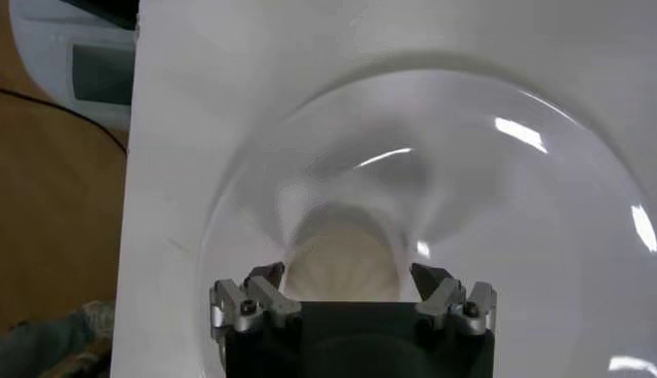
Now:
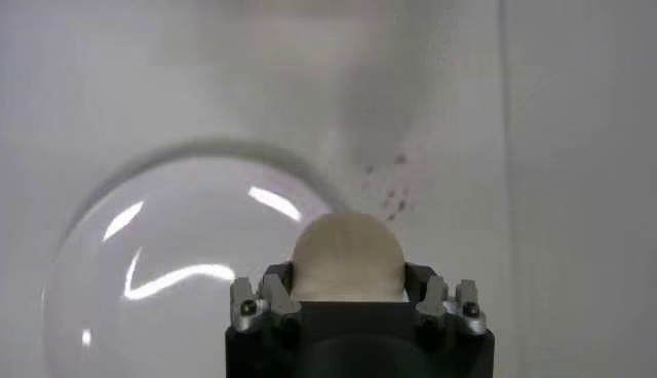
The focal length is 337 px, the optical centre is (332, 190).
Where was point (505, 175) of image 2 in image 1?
out of view
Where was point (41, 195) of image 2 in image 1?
[208, 103]
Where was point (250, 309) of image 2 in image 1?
on the gripper
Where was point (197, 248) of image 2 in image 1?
[402, 209]
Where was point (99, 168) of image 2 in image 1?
[283, 74]
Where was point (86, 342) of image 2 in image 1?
hidden
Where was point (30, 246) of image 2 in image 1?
[189, 169]
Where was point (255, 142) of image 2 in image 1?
[510, 60]
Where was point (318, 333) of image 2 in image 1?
on the gripper
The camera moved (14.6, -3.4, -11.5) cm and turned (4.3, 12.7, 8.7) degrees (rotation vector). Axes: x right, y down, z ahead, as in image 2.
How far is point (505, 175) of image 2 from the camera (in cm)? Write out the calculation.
Same point in image 1: out of view, so can't triangulate
Depth by eye ≈ 43.9 cm
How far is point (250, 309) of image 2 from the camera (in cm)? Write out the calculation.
Same point in image 1: it moves with the camera, so can't triangulate
Depth by eye ≈ 15.3 cm
